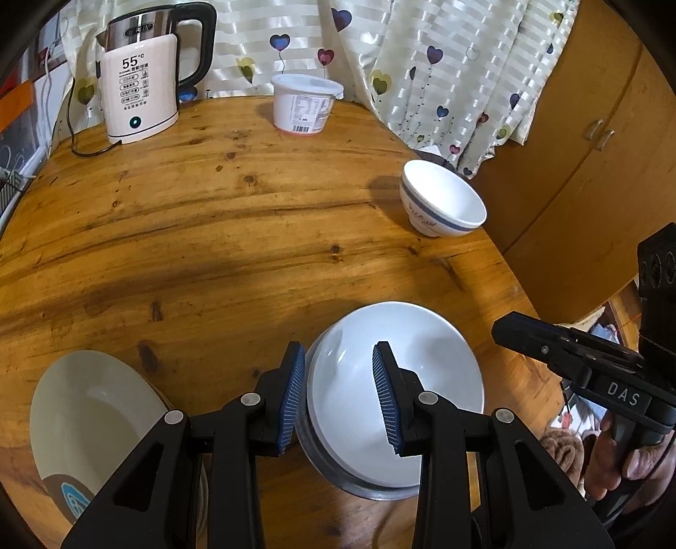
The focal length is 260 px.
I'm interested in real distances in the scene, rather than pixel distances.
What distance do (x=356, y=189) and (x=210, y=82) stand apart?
1.430 ft

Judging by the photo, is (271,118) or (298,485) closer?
(298,485)

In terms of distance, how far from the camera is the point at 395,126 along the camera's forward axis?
672 millimetres

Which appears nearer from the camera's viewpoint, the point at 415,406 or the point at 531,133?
the point at 415,406

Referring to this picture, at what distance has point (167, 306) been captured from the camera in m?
0.179

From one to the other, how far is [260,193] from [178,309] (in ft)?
0.523

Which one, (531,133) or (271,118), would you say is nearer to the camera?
(271,118)

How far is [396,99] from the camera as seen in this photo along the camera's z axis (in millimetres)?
584

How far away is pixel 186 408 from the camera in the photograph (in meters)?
0.145

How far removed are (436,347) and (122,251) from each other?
28.9 centimetres

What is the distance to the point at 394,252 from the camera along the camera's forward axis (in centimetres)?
27.5

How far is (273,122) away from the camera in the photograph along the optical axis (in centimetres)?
38.9

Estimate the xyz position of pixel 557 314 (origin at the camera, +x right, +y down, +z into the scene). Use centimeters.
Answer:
(83.9, 12.0, 71.2)

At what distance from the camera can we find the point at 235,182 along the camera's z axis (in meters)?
0.275

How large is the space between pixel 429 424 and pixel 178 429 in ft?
0.250

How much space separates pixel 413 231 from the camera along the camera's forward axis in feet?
0.995

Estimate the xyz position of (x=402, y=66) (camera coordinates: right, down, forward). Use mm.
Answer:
(173, -560, 481)

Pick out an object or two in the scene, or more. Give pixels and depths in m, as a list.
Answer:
- white bowl (441,366): 0.159 m
